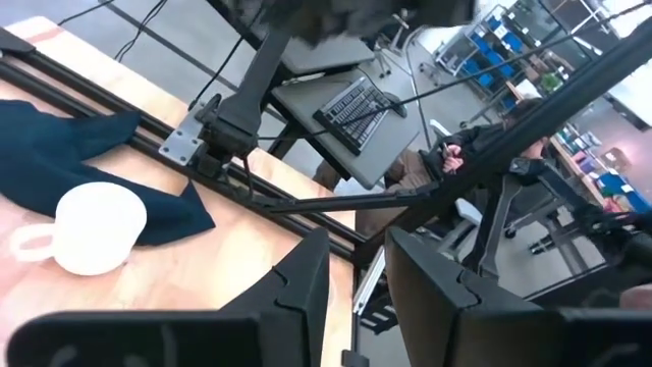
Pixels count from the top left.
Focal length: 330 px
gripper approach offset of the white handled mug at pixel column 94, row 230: 24.5 cm
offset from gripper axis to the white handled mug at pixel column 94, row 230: 28.6 cm to the left and 12.4 cm down
